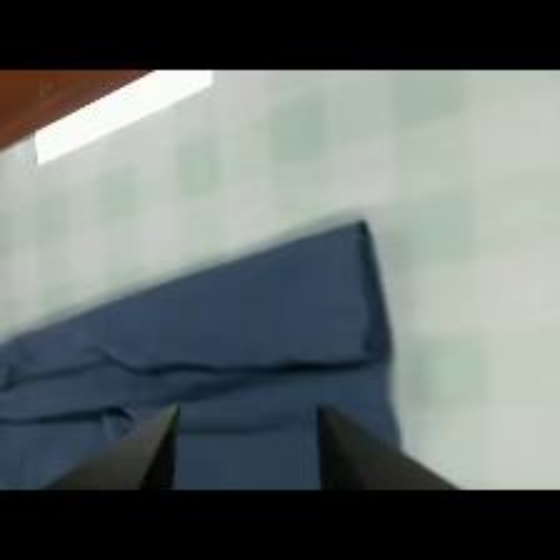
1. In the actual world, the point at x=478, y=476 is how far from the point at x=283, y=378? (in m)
Estimated: 0.12 m.
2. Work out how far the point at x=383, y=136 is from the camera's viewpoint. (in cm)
32 cm, roughly.
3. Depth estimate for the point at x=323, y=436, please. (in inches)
The depth is 7 in.
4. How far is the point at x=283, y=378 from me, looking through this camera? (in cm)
About 35 cm from the camera.
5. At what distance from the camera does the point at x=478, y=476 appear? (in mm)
Its depth is about 296 mm.
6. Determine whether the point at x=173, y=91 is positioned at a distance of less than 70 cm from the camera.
Yes
